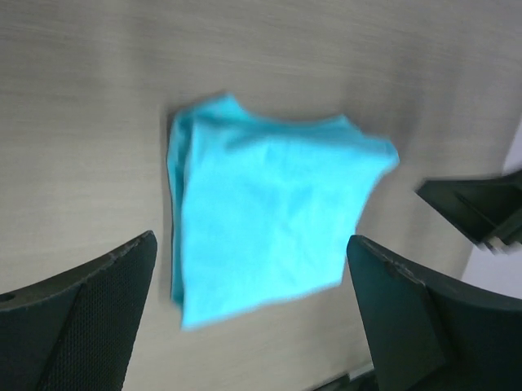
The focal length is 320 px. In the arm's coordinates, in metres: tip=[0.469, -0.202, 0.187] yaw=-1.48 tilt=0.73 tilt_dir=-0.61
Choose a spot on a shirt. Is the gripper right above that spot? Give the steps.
Shirt: at (269, 236)
Spot straight below the gripper: (163, 164)
Gap right in the image ≈ 0.100 m
Gap up in the image ≈ -0.086 m
Image right, in the arm's axes = (cos(yaw), sin(yaw)) = (cos(-1.48), sin(-1.48)) = (0.091, -0.996)
Image up, in the arm's axes = (-sin(yaw), cos(yaw)) = (0.996, 0.091)
Move = gap right × image right + gap up × image up = 0.100 × (0.091, -0.996) + (-0.086) × (0.996, 0.091) = (-0.077, -0.107) m
Goal = tip + move = (0.469, -0.202) + (-0.077, -0.107) = (0.392, -0.309) m
Distance to move = √((-0.077)² + (-0.107)²) = 0.132 m
Lined up (within 0.02 m)? 0.132 ≥ 0.02, so no
